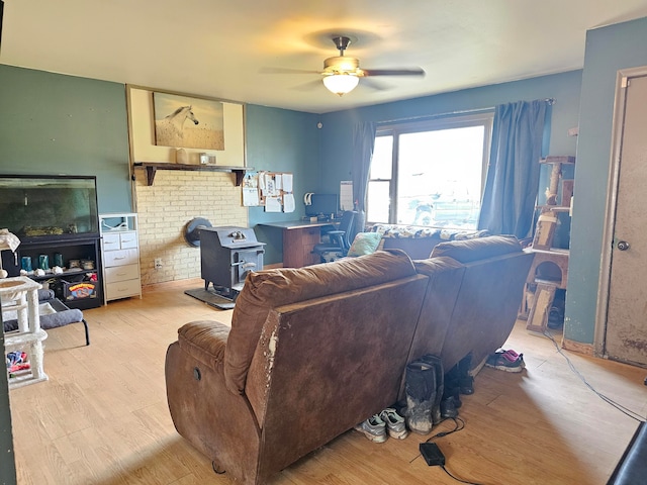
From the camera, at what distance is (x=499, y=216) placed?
460 centimetres

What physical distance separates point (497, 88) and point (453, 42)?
1611 millimetres

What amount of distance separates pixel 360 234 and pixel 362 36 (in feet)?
8.81

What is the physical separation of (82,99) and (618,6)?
4764 mm

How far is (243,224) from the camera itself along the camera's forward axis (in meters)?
5.95

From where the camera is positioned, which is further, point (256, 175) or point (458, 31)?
point (256, 175)

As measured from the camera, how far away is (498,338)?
9.96 feet

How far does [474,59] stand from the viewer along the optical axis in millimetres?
3760

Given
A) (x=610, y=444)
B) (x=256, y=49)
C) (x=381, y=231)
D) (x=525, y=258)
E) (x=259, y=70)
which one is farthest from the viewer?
(x=381, y=231)

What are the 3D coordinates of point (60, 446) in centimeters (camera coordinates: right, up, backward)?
(-133, -103, -211)

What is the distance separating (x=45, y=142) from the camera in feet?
13.9

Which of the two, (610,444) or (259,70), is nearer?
(610,444)

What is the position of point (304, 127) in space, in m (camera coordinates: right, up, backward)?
(-0.29, 1.80, -6.56)

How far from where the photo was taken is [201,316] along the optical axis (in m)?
4.17

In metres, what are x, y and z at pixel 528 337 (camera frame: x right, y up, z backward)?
(1.80, -0.84, -3.68)

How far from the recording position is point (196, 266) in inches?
219

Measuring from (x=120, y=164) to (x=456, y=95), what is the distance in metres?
4.01

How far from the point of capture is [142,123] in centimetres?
487

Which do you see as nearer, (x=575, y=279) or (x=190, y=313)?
(x=575, y=279)

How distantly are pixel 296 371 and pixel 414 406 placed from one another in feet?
2.93

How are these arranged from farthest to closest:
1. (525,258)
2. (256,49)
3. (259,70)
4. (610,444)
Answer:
(259,70), (256,49), (525,258), (610,444)

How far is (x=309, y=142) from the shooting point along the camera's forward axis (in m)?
6.65

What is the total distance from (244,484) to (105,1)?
2.84m
